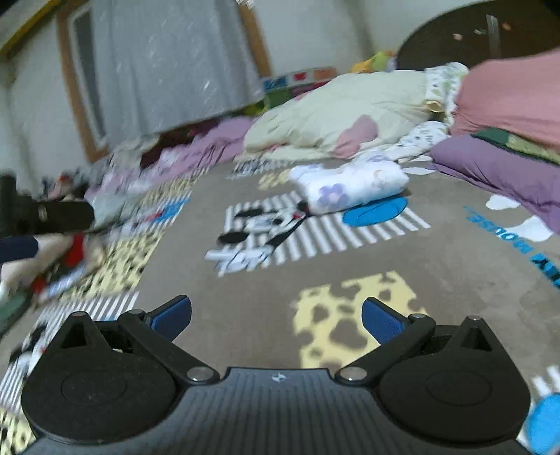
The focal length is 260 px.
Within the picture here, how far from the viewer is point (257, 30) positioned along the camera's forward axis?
4.401ft

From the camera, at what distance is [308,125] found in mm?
844

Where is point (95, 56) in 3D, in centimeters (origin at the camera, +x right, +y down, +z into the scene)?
(-131.7, -131.5, 119.6)

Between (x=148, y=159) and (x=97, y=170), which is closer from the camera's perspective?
(x=148, y=159)

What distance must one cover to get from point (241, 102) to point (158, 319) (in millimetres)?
1666

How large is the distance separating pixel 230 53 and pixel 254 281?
157.8 cm

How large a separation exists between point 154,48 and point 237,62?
1.968 ft

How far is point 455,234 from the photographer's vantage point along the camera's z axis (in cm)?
32.7

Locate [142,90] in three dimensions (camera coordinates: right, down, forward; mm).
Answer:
(-899, -984, 1388)

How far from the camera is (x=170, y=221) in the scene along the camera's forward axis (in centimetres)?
69.2

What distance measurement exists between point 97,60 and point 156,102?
26.08 inches

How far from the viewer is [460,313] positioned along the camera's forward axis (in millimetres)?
217

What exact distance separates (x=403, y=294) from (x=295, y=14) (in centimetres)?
190.7

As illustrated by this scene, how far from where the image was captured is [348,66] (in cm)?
150.3

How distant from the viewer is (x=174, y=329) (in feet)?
0.356

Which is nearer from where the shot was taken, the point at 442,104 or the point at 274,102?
the point at 442,104

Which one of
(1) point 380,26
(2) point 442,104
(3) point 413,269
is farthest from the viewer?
(1) point 380,26

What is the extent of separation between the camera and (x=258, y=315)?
0.306 meters

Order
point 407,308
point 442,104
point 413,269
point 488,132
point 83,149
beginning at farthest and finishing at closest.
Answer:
point 83,149 → point 442,104 → point 488,132 → point 413,269 → point 407,308

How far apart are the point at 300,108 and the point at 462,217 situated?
743 millimetres

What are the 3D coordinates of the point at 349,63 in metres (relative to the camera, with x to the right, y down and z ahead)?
(0.514, -1.222, 1.493)

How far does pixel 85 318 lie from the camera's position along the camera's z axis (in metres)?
0.074

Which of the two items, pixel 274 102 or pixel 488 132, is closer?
pixel 488 132
